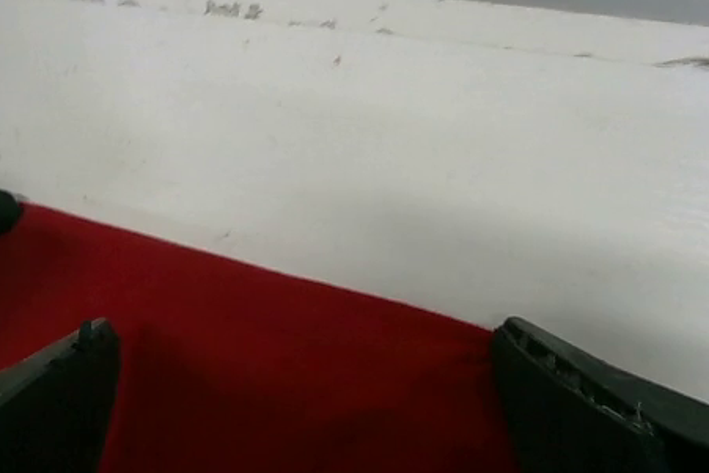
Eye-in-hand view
[request] State the lateral offset of the cloth at (308, 453) with respect to the gripper tips. Answer in centimeters.
[reply] right by 0.1 centimeters
